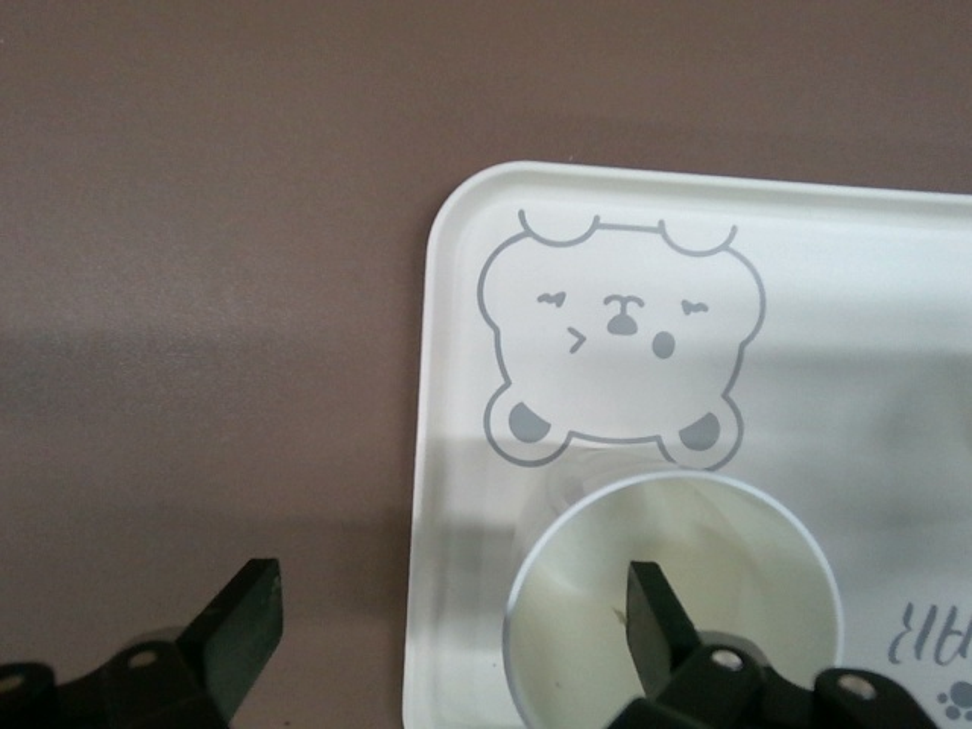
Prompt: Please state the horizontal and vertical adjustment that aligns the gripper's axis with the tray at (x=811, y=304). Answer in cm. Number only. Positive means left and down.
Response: (-12.7, -8.2)

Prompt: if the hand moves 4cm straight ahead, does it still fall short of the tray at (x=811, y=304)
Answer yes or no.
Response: Yes

